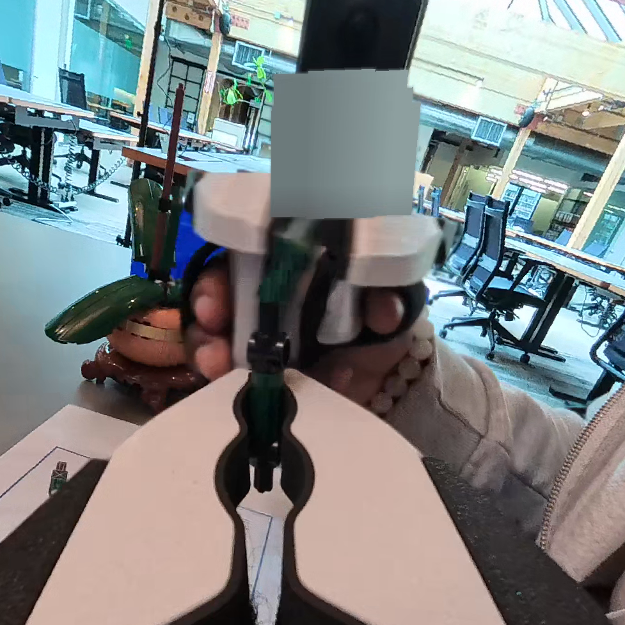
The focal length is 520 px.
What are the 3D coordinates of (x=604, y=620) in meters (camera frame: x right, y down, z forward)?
(0.038, 0.040, 0.064)

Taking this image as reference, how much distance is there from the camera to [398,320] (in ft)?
0.54

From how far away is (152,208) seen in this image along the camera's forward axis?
37.2 cm

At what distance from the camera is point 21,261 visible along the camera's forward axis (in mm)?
590

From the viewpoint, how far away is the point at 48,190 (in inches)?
157.97

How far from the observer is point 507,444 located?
30.9cm

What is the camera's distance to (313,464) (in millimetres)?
91

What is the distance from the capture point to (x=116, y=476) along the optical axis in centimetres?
8.5

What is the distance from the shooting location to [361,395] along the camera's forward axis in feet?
0.80

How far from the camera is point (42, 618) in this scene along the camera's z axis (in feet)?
0.19
